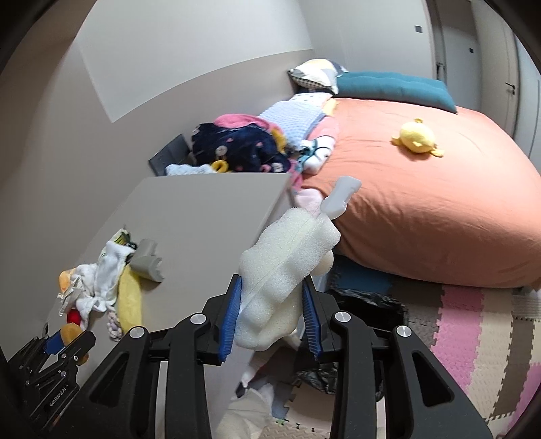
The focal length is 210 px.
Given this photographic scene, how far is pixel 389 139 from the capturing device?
0.865 metres

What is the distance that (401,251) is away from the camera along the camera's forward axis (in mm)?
709

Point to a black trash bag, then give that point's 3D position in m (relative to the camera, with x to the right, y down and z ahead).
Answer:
(365,309), at (0.355, 0.305, 0.673)

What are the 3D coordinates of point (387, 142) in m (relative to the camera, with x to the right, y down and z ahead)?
(0.582, -0.422, 0.850)

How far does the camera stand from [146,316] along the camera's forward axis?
0.233 m

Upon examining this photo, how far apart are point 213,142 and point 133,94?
1.103ft

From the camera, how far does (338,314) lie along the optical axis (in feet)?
0.259

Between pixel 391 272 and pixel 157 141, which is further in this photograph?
pixel 391 272

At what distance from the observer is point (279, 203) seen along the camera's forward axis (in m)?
0.333

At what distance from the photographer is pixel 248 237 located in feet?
0.930

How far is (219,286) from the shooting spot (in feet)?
0.793

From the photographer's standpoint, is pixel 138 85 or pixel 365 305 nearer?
pixel 138 85

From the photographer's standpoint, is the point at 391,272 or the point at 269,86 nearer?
the point at 391,272

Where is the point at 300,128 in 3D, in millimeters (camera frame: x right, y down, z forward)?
(127, -419, 809)

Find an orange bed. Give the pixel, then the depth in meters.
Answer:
(423,203), 0.590 meters

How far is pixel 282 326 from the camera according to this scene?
111 mm

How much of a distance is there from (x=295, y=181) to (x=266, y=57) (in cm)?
104.5

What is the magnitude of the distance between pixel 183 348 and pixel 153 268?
235mm

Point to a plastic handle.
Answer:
[340, 197]

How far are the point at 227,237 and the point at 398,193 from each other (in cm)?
64.1
